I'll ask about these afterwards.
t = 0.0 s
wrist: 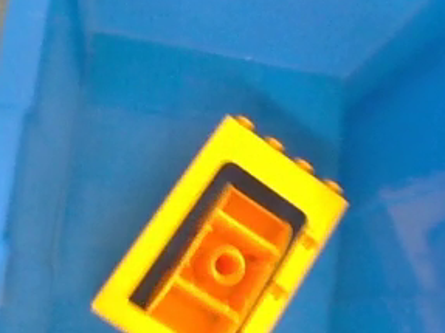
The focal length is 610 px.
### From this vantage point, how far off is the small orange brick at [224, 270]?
Maybe 9.6 inches.

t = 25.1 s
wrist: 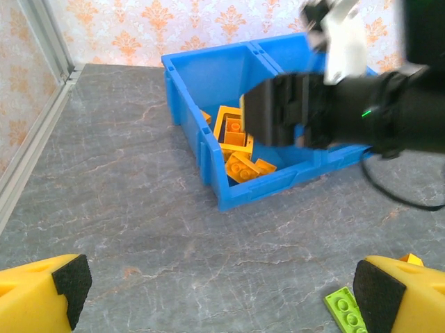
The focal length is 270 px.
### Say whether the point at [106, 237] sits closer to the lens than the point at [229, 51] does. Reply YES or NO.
YES

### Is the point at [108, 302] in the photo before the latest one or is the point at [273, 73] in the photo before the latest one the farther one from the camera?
It's the point at [273, 73] in the photo before the latest one.

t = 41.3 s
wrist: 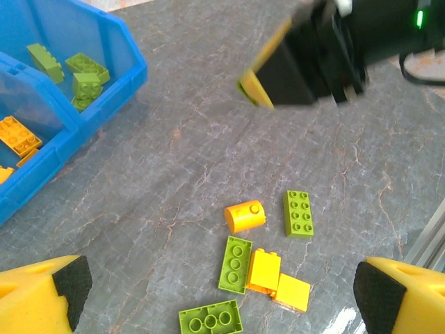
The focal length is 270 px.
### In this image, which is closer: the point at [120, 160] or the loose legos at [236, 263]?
The loose legos at [236, 263], by the look of it.

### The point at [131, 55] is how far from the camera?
It's about 16.1 inches away.

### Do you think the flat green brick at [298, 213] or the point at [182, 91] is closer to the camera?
That would be the flat green brick at [298, 213].

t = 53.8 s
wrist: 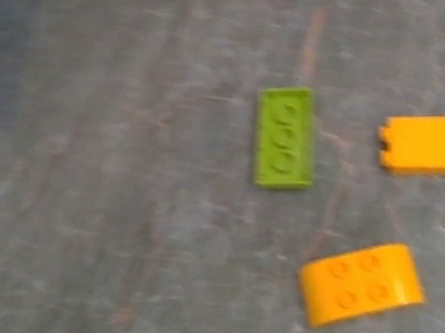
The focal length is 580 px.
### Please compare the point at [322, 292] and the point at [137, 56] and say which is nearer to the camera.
The point at [322, 292], it seems.

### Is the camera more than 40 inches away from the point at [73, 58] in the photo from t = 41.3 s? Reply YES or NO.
NO

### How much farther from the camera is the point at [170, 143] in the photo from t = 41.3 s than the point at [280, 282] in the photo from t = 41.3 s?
3.8 inches, approximately.

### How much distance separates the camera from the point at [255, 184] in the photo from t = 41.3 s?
Estimated at 16.1 inches.

